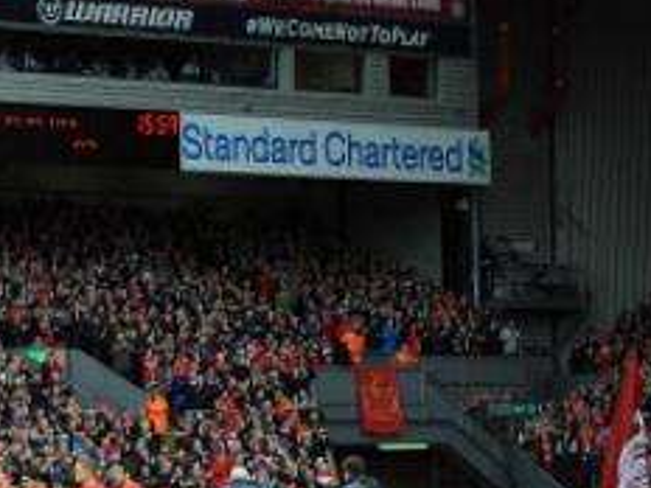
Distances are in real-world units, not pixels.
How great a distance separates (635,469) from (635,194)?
18.2 meters

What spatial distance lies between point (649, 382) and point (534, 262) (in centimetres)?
665

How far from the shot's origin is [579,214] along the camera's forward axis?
78626 mm

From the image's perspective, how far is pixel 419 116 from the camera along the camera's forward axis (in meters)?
74.2

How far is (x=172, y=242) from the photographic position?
72777 millimetres

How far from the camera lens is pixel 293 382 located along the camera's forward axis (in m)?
69.1

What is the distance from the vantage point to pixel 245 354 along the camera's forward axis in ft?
227

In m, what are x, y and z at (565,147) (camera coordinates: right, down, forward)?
(5.91, -2.39, 78.58)

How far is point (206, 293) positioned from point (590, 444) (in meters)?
9.24

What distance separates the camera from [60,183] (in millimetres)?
73066

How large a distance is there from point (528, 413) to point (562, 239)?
22.7 ft

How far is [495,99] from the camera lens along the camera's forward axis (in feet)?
251

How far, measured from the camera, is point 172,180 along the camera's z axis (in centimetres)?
7433

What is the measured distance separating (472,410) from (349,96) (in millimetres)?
7688

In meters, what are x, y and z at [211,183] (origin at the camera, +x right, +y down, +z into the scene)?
(-2.66, -1.41, 74.98)

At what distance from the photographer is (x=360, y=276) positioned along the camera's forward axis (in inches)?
2948

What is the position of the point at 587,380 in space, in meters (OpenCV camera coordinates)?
(6.15, 3.19, 74.55)

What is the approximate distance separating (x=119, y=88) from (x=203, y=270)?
555 cm
